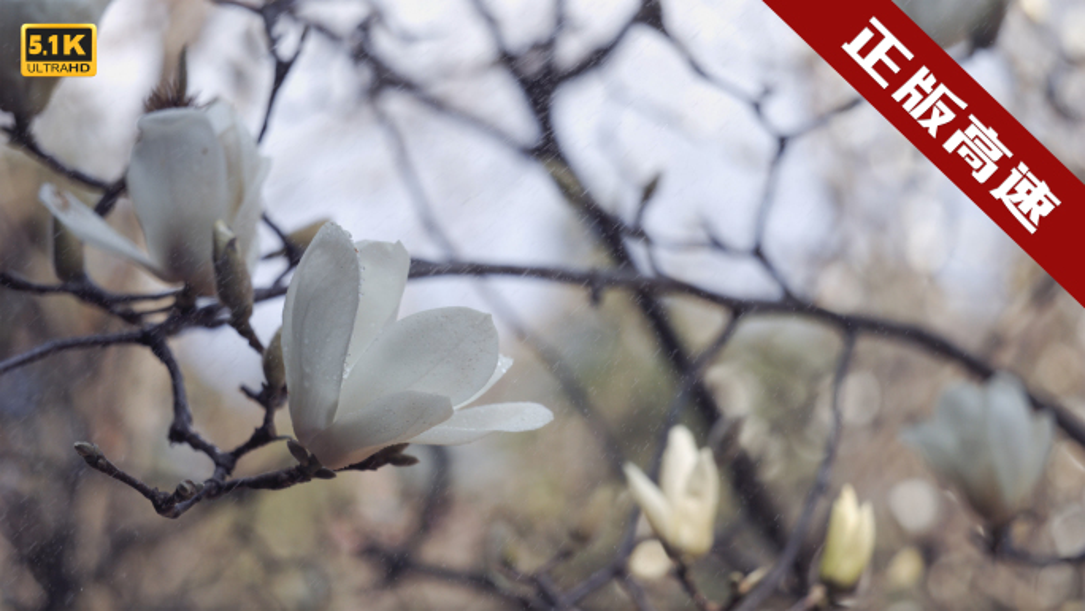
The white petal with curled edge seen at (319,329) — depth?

approximately 27.0 cm

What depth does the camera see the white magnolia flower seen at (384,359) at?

approximately 28.7 cm

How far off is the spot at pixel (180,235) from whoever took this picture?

approximately 35.1 cm

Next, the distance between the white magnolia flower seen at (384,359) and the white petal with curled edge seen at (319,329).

approximately 2.7 cm

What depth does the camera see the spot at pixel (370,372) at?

approximately 29.0 cm

